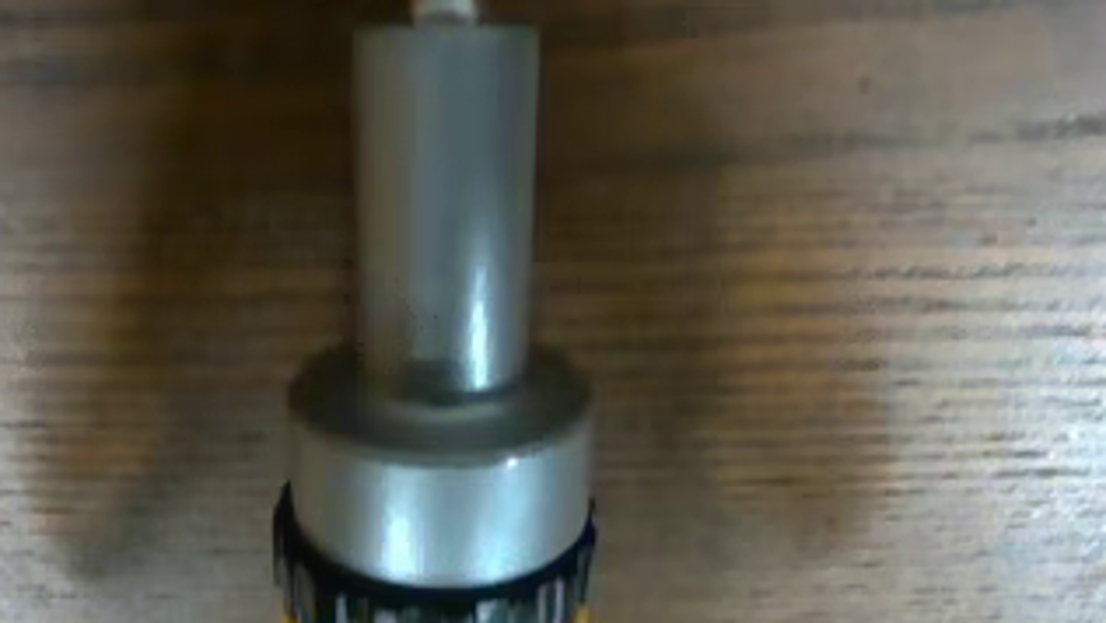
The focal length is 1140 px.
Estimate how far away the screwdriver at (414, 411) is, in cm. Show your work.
Real size ≈ 2.1 cm
Edges: (293, 410), (590, 413)
Size in pixels = √((590 − 293)² + (413 − 410)²) = 297 px
Distance from the camera = focal length × real size / size in pixels = 1140 × 2.1 / 297 = 8.1 cm
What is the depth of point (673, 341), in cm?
9.5
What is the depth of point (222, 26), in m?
0.081
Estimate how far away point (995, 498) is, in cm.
10.5
